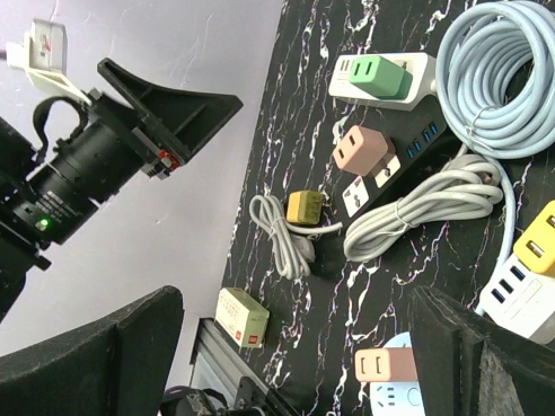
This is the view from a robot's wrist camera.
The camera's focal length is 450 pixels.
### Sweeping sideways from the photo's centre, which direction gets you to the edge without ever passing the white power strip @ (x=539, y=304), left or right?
left

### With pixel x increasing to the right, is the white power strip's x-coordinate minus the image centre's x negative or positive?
positive

